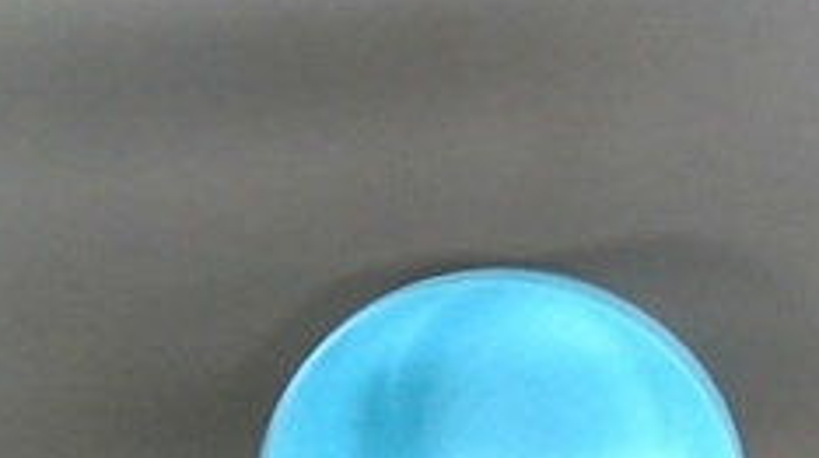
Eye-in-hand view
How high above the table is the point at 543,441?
0 millimeters
